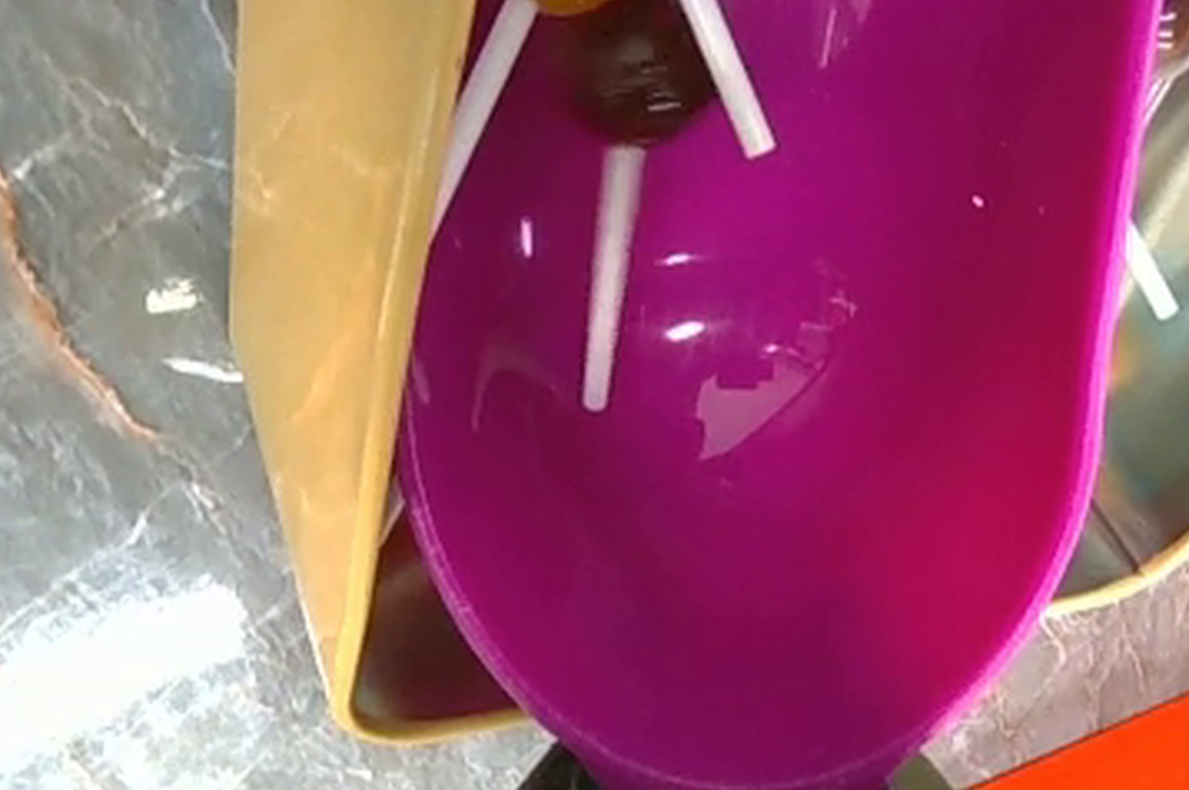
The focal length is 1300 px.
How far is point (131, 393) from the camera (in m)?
0.145
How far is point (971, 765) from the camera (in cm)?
29.9
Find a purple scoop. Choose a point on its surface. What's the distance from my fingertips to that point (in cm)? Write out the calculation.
Where the fingertips would meet: at (738, 729), depth ~ 14.9 cm
Purple scoop: at (748, 575), depth ~ 12.6 cm
Forward = object depth - fingertip depth = 12.6 - 14.9 = -2.3 cm
Right of the fingertips ~ 0.1 cm
Down from the fingertips ~ -1.8 cm
Straight-line distance = sqrt(forward**2 + right**2 + down**2) = sqrt((-2.3)**2 + 0.1**2 + (-1.8)**2) = 2.9 cm
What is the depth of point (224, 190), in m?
0.139
